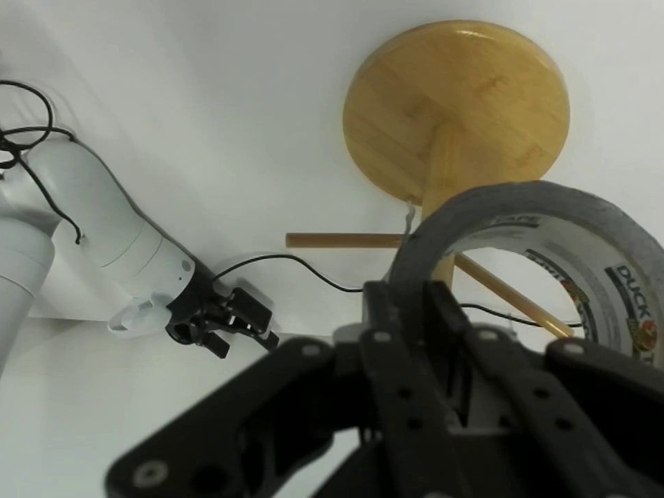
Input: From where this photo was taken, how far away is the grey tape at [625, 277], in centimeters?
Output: 17.2 centimeters.
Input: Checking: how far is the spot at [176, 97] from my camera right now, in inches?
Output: 16.9 inches.
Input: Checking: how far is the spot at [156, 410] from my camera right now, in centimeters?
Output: 72.4 centimeters.
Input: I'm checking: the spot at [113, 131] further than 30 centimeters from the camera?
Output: Yes.
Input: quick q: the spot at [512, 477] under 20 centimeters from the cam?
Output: Yes.
